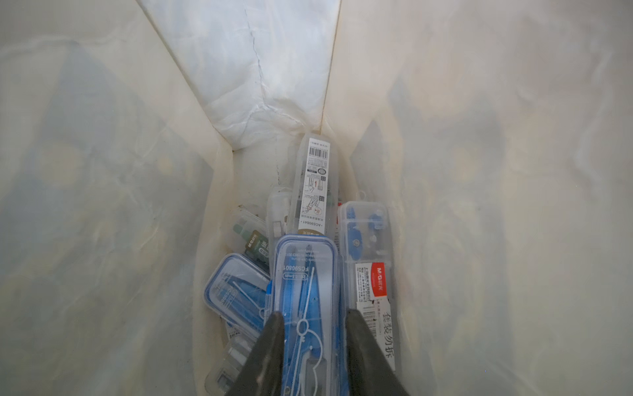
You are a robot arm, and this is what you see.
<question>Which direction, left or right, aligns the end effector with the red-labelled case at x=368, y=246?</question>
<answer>For the red-labelled case at x=368, y=246, it's right.</answer>
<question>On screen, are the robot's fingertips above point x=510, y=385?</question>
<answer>Yes.</answer>
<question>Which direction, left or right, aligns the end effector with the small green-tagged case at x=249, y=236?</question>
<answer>For the small green-tagged case at x=249, y=236, it's left.</answer>
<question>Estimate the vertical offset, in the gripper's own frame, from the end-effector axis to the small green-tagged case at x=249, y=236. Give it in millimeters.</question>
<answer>Move the gripper 52 millimeters down.</answer>
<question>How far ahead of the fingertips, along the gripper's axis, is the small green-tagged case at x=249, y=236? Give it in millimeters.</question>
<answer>130 millimeters forward.</answer>
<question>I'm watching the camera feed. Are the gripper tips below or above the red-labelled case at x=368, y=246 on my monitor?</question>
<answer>In the image, the gripper tips are below the red-labelled case at x=368, y=246.</answer>
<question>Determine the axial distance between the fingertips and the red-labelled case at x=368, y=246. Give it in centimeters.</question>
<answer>8.8 centimeters in the pointing direction.</answer>
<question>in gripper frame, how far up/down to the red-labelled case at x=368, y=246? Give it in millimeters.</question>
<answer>It's 32 millimeters down in the gripper's frame.</answer>
